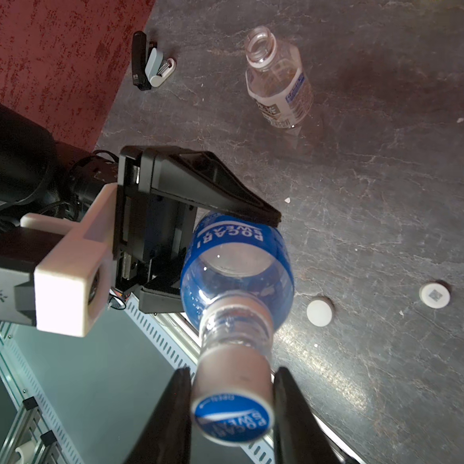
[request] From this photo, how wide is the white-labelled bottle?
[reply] roughly 6.0 cm
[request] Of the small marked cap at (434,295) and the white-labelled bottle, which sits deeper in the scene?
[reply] the small marked cap
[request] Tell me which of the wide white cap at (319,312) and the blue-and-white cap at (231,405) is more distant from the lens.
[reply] the wide white cap
